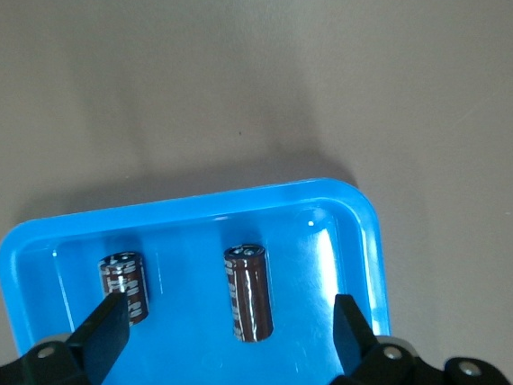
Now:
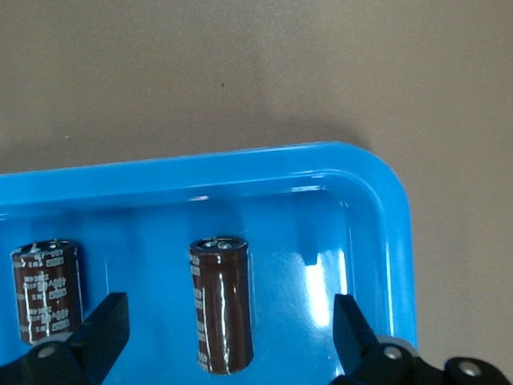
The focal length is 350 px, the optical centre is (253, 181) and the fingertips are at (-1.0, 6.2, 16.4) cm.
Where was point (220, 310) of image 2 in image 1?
[248, 298]
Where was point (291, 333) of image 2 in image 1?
[300, 312]
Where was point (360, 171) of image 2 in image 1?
[343, 198]
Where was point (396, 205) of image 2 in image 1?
[369, 221]
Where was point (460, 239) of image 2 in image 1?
[422, 238]
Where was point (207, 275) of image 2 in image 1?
[238, 274]
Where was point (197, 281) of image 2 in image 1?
[231, 278]
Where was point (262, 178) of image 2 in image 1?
[273, 206]
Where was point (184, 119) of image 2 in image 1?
[212, 159]
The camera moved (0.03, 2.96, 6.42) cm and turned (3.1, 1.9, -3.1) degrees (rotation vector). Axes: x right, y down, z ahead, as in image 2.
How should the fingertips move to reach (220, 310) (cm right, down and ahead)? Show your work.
In image 1: (248, 298)
Lens distortion: small
Corrected for the turn = (248, 298) rotated by (-3.1, -1.9, 3.1) degrees = (229, 319)
Shift in x = 229 − 220 = 9 px, too small to triangulate
Estimated depth ≈ 16.5 cm
Right of the camera = (x − centre x) × depth / focal length = (220 − 253) × 16.5 / 350 = -1.6 cm
Down from the camera = (y − centre y) × depth / focal length = (310 − 181) × 16.5 / 350 = 6.1 cm
From the fingertips = (right, down, depth) − fingertips = (-1.6, 6.1, 16.5) − (-1.0, 6.2, 16.4) = (-0.6, -0.1, 0.1) cm
Between the fingers? yes
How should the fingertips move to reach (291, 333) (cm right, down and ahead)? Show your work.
In image 1: (300, 312)
Lens distortion: small, but the parallax is too slight for a reliable depth
Estimated depth ≈ 19.4 cm
Right of the camera = (x − centre x) × depth / focal length = (291 − 253) × 19.4 / 350 = 2.1 cm
Down from the camera = (y − centre y) × depth / focal length = (333 − 181) × 19.4 / 350 = 8.4 cm
From the fingertips = (right, down, depth) − fingertips = (2.1, 8.4, 19.4) − (-1.0, 6.2, 16.4) = (3.1, 2.2, 3.0) cm
Between the fingers? no
